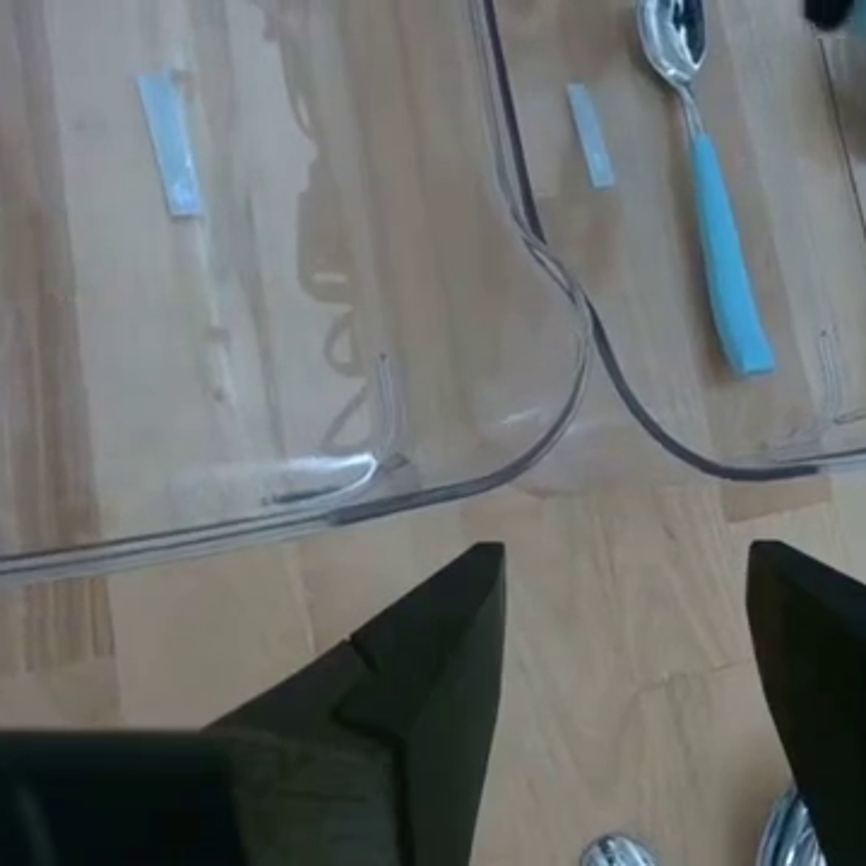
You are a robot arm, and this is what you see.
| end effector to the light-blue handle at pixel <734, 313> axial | 0.181 m |
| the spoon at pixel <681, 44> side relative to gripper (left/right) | Right |
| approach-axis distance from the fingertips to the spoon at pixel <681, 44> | 0.228 m |
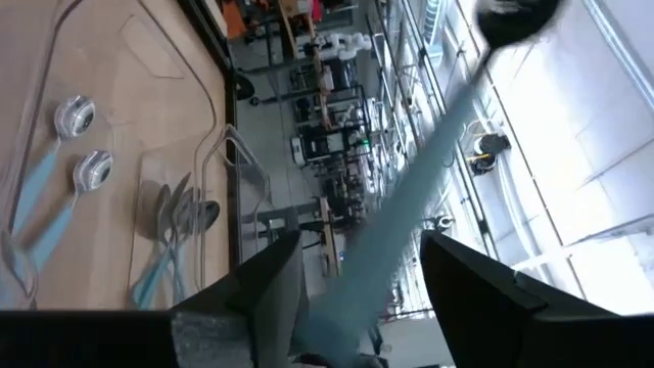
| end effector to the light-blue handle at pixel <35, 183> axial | 0.131 m |
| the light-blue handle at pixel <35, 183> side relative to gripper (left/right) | Left |
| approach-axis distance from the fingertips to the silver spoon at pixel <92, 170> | 0.178 m |
